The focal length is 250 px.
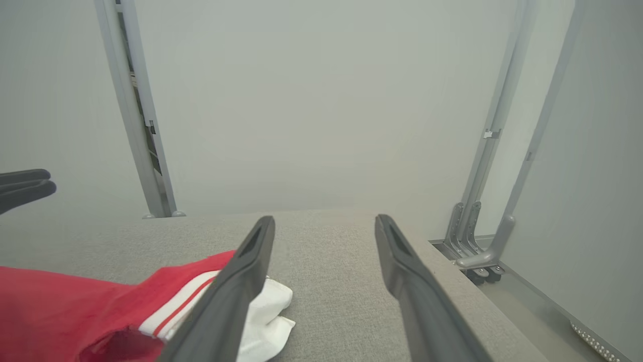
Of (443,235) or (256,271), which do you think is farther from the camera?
(443,235)

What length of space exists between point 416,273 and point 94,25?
0.783 m

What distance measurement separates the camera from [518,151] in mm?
743

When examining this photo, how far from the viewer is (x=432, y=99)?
0.709 meters

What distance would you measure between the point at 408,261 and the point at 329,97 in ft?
2.147

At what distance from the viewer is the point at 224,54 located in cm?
58.0

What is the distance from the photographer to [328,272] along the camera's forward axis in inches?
12.59

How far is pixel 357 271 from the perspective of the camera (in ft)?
1.070

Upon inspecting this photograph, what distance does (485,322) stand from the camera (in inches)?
10.43

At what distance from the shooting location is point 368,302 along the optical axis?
278 millimetres

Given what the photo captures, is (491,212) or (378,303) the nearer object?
(378,303)

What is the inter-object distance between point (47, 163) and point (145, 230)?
0.466 metres

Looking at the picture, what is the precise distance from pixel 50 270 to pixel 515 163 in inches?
42.24

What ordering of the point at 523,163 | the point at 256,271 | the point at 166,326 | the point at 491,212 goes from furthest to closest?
1. the point at 491,212
2. the point at 523,163
3. the point at 166,326
4. the point at 256,271

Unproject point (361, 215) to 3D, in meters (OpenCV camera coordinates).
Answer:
(0.079, 0.028, 0.491)

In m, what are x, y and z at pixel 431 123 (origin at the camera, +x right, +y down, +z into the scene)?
(0.329, -0.232, 0.740)

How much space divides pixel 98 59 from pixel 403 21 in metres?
0.724

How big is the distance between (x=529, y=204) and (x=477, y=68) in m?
0.413

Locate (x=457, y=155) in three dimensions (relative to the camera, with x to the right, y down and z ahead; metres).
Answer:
(0.442, -0.148, 0.799)

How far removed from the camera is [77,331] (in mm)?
212

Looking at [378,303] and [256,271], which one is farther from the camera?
[378,303]

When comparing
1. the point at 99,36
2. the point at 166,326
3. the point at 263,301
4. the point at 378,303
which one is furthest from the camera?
the point at 99,36

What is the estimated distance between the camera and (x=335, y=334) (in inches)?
9.42
